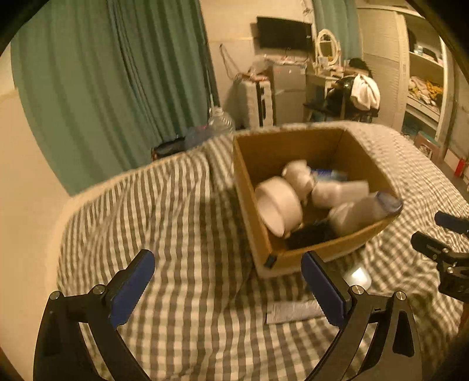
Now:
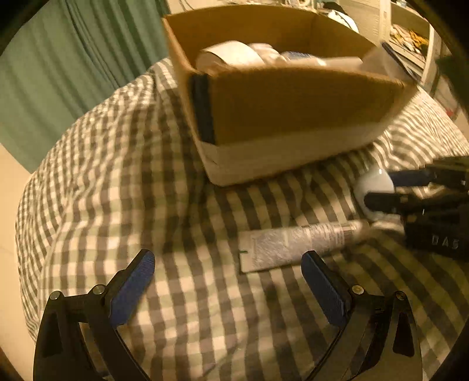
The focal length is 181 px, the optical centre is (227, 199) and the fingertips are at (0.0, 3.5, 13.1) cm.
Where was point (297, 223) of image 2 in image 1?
[301, 299]
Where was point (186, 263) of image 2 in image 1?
[236, 316]
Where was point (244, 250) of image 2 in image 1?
[269, 311]
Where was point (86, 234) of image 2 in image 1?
[177, 295]
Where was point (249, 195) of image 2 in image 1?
[276, 282]
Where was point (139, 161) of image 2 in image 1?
[213, 253]
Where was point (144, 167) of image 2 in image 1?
[217, 259]
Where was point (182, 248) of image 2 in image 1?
[235, 307]
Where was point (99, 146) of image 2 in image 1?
[174, 228]
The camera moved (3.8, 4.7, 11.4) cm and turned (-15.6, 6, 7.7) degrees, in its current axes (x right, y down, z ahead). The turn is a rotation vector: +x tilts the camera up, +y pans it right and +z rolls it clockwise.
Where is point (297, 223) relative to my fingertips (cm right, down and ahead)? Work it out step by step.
Match in image 1: (301, 299)
Lens distortion: too large to triangulate
Depth by eye ≈ 14.7 cm
Right of the camera ≈ 6.0 cm
Down from the camera ≈ 2.1 cm
From the fingertips = (right, down, depth) − fingertips = (6.0, 2.1, 14.7) − (0.0, 3.5, 13.1) = (6.0, -1.4, 1.6) cm
Between the fingers? no
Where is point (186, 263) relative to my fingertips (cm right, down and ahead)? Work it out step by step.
Match in image 1: (236, 316)
Lens distortion: too large to triangulate
Depth by eye ≈ 13.1 cm
Right of the camera ≈ -3.1 cm
Down from the camera ≈ 5.0 cm
From the fingertips = (right, down, depth) − fingertips = (-3.1, 5.0, 13.1) − (0.0, 3.5, 13.1) = (-3.1, 1.5, 0.0) cm
Between the fingers? maybe
